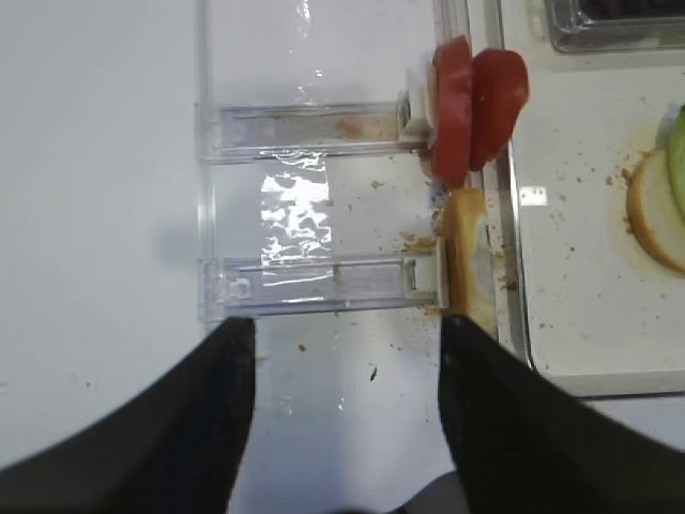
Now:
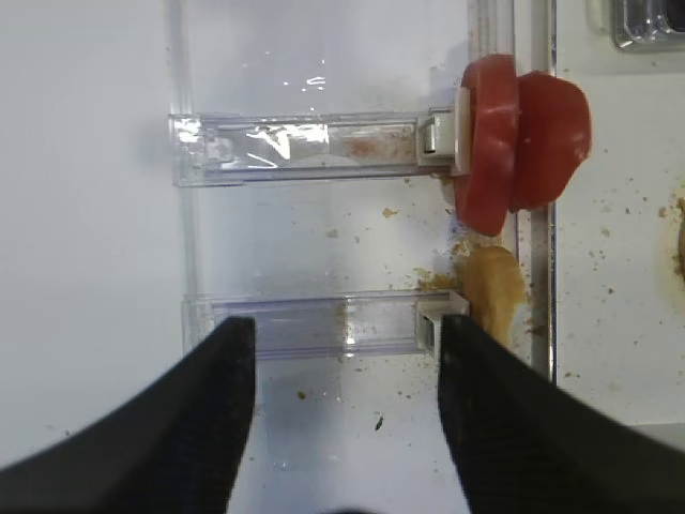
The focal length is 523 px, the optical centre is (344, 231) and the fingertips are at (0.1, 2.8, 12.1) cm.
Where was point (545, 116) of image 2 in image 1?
[494, 77]
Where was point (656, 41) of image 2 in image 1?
[581, 31]
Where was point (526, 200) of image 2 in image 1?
[485, 150]
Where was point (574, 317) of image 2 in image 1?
[542, 273]
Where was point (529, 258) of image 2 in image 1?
[499, 222]
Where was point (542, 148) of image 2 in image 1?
[492, 102]
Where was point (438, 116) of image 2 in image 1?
[411, 89]
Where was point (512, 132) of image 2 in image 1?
[468, 91]
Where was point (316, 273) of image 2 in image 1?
[315, 237]
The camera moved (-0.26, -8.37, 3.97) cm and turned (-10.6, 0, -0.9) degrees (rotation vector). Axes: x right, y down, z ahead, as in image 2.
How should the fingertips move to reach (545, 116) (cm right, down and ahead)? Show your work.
In image 1: (494, 77)
Lens distortion: small
Without the rotation = (494, 77) rotated by (10.6, 0, 0.9) degrees = (509, -33)
Parallax in y = -33 - 116 = -149 px
Pixels from centre = -33 - 231 = -264 px
Depth = (focal length * move down - pixels from centre * move ahead) / parallax = (523 * (-8.37) - (-264) * 3.97) / (-149) = (-4377.51 - (-1048.08)) / (-149) = -3329.43 / (-149) = 22.3 cm
Right of the camera = (x - centre x) * depth / focal length = (545 - 344) * 22.3 / 523 = 8.6 cm
Down from the camera = (y - centre y) * depth / focal length = (116 - 231) * 22.3 / 523 = -4.9 cm
From the fingertips = (right, down, depth) - fingertips = (8.6, -4.9, 22.3) - (0.1, 2.8, 12.1) = (8.5, -7.7, 10.2) cm
Between the fingers? no
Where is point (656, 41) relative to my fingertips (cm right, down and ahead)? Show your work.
In image 1: (581, 31)
Lens distortion: small
Without the rotation = (581, 31) rotated by (10.6, 0, 0.9) degrees = (608, -86)
Parallax in y = -86 - 41 = -127 px
Pixels from centre = -86 - 231 = -317 px
Depth = (focal length * move down - pixels from centre * move ahead) / parallax = (523 * (-8.37) - (-317) * 3.97) / (-127) = (-4377.51 - (-1258.49)) / (-127) = -3119.02 / (-127) = 24.6 cm
Right of the camera: about 14.5 cm
Down from the camera: about -8.9 cm
From the fingertips = (right, down, depth) - fingertips = (14.5, -8.9, 24.6) - (0.1, 2.8, 12.1) = (14.4, -11.7, 12.5) cm
Between the fingers? no
